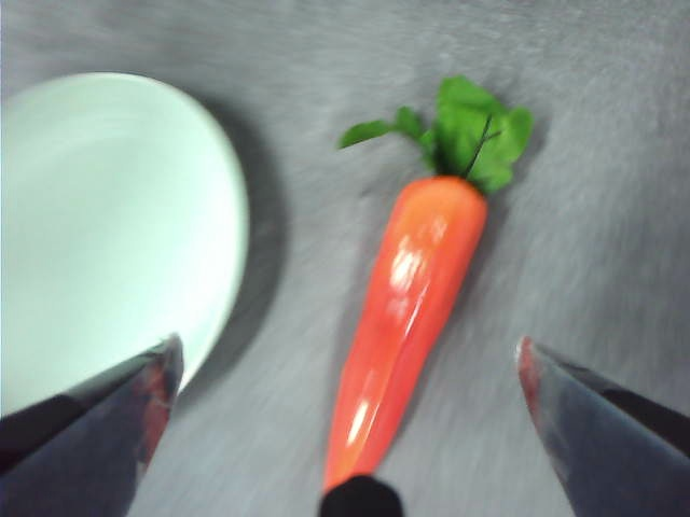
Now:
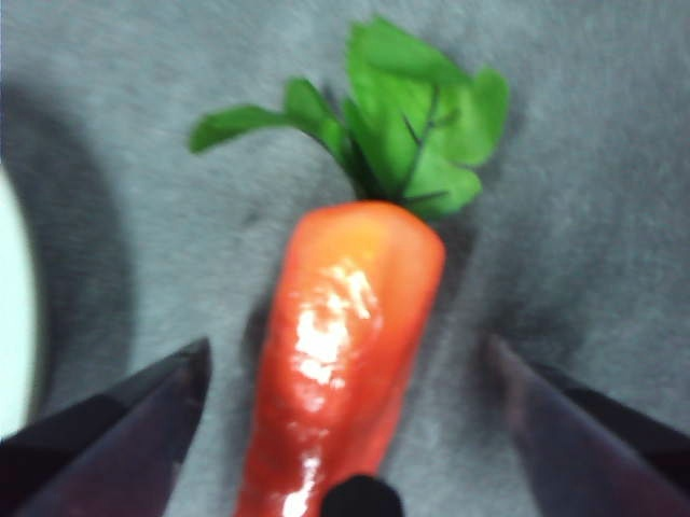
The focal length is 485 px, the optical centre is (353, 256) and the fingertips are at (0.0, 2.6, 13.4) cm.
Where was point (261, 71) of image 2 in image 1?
[380, 101]
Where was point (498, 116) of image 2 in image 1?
[524, 135]
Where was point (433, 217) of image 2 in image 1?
[483, 191]
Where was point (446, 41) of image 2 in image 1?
[500, 87]
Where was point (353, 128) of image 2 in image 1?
[437, 137]
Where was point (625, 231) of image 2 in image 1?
[605, 214]
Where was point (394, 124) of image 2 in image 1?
[463, 135]
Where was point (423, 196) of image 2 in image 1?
[477, 179]
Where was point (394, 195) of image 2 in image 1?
[460, 175]
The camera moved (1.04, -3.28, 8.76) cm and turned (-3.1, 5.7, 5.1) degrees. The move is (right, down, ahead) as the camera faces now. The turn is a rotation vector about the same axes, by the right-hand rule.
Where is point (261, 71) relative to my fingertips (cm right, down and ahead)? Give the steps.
Same point in image 1: (380, 101)
Lens distortion: small
Without the rotation = (380, 101) rotated by (3.1, -5.7, -5.1) degrees = (316, 72)
Parallax in x = 316 − 261 = 55 px
Pixels from centre = 316 − 353 = -37 px
Depth = (focal length × move right − pixels from centre × move ahead) / parallax = (485 × 1.04 − (-37) × 8.76) / 55 = (504.4 − (-324.12)) / 55 = 828.52 / 55 = 15.1 cm
Right of the camera = (x − centre x) × depth / focal length = (261 − 353) × 15.1 / 485 = -2.9 cm
Down from the camera = (y − centre y) × depth / focal length = (71 − 256) × 15.1 / 485 = -5.8 cm
From the fingertips = (right, down, depth) − fingertips = (-2.9, -5.8, 15.1) − (0.0, 2.6, 13.4) = (-2.9, -8.4, 1.7) cm
Would closing now pinch that exact spot? no
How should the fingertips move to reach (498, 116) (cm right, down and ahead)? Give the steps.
Same point in image 1: (524, 135)
Lens distortion: small
Without the rotation = (524, 135) rotated by (3.1, -5.7, -5.1) degrees = (461, 98)
Parallax in x = 461 − 498 = -37 px
Pixels from centre = 461 − 353 = 108 px
Depth = (focal length × move right − pixels from centre × move ahead) / parallax = (485 × 1.04 − 108 × 8.76) / (-37) = (504.4 − 946.08) / (-37) = -441.68 / (-37) = 11.9 cm
Right of the camera = (x − centre x) × depth / focal length = (498 − 353) × 11.9 / 485 = 3.6 cm
Down from the camera = (y − centre y) × depth / focal length = (116 − 256) × 11.9 / 485 = -3.4 cm
From the fingertips = (right, down, depth) − fingertips = (3.6, -3.4, 11.9) − (0.0, 2.6, 13.4) = (3.6, -6.0, -1.5) cm
Would closing now pinch that exact spot? no
